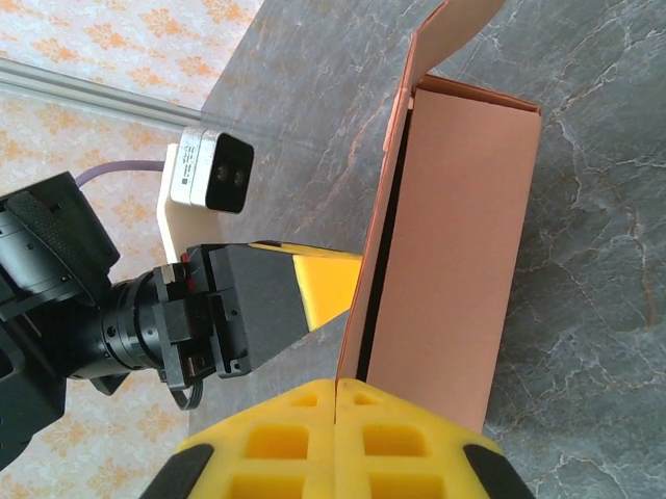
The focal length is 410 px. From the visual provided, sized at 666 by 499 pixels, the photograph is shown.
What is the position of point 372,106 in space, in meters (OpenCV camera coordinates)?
(0.025, -0.100, 0.290)

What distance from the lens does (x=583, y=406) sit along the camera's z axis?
0.509 ft

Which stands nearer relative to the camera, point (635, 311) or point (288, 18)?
point (635, 311)

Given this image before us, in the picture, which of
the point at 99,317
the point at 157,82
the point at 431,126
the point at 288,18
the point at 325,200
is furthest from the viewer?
the point at 157,82

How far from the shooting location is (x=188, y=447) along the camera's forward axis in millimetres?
63

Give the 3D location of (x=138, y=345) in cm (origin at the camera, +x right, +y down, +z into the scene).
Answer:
(-10.9, 5.5, 22.2)

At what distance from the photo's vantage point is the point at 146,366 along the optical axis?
232 mm

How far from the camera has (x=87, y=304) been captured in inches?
9.12

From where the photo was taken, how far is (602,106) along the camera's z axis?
0.16 metres

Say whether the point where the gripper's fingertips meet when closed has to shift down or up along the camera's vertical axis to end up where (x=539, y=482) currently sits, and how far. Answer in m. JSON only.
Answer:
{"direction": "down", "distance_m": 0.063}

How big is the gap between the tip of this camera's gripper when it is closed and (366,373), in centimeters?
1.6

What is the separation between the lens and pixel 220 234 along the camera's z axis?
23.8cm

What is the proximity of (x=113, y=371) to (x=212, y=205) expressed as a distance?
120 mm

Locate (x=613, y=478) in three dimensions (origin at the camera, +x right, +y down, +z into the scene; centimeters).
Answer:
(9.9, 8.3, 14.5)

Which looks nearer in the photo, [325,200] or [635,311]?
[635,311]

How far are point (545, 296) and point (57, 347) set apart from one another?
10.28 inches

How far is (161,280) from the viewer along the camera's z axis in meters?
0.19

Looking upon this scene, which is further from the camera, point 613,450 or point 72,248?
point 72,248

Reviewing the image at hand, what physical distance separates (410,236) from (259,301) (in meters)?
0.10

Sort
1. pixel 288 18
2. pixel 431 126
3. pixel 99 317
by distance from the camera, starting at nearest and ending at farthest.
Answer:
pixel 431 126, pixel 99 317, pixel 288 18

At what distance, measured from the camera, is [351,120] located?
1.019 ft

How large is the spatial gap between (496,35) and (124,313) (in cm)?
24.6

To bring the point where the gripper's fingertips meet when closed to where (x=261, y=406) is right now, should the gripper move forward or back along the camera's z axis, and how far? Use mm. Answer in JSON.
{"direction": "back", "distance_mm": 17}

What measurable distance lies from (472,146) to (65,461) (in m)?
0.73

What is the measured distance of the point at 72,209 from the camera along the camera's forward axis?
0.733ft

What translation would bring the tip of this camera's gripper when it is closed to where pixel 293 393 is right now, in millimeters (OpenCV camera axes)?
(-9, -5, -12)

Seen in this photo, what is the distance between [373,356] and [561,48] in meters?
0.16
